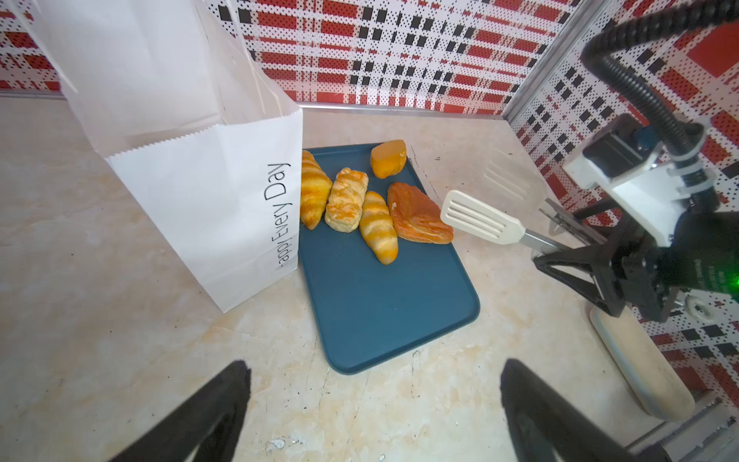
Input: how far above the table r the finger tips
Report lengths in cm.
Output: 29.0
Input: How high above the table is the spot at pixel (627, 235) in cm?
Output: 26.6
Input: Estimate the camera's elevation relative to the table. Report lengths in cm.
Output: 39.4
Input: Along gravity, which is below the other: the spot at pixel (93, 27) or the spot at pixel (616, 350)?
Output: spot at pixel (616, 350)
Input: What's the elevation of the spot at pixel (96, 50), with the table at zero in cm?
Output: 21.0
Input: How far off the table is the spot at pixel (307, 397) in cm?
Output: 0.0
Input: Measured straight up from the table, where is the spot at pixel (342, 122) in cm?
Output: 0.0
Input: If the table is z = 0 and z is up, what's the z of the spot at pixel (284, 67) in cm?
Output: 4.7
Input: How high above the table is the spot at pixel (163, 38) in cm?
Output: 21.2
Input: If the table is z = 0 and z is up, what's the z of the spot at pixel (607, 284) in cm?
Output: 23.8
